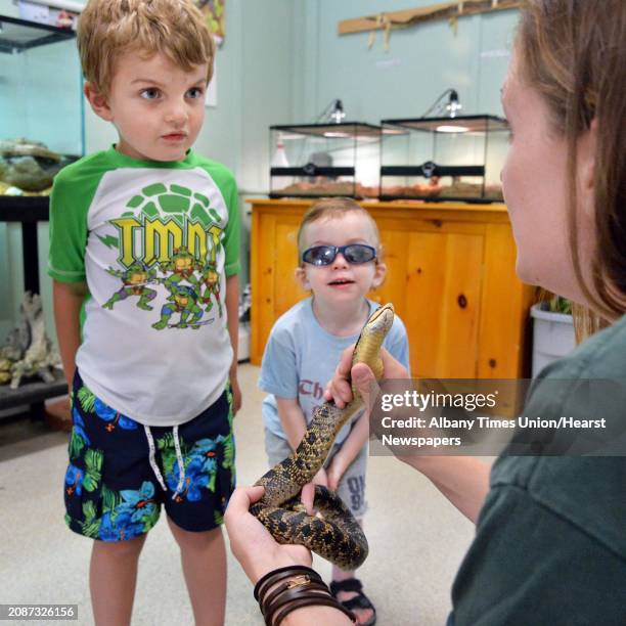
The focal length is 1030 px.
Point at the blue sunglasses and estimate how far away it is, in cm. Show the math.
Pixel: (332, 251)
Edge pixels: (302, 256), (375, 252)
Apparent size = √((375 − 302)² + (256 − 252)²) = 73 px
Real size ≈ 13.9 cm
Distance = focal length × real size / apparent size = 1030 × 13.9 / 73 = 196.1 cm
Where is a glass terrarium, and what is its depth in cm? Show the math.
Pixel: (443, 159)
Edge pixels: (381, 162), (505, 153)
Apparent size = √((505 − 381)² + (162 − 153)²) = 124 px
Real size ≈ 40.4 cm
Distance = focal length × real size / apparent size = 1030 × 40.4 / 124 = 335.6 cm
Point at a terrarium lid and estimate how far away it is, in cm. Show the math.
Pixel: (451, 123)
Edge pixels: (381, 123), (507, 124)
Apparent size = √((507 − 381)² + (124 − 123)²) = 126 px
Real size ≈ 39.6 cm
Distance = focal length × real size / apparent size = 1030 × 39.6 / 126 = 323.7 cm
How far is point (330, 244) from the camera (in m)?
1.962
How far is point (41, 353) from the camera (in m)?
2.822
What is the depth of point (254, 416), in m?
3.026
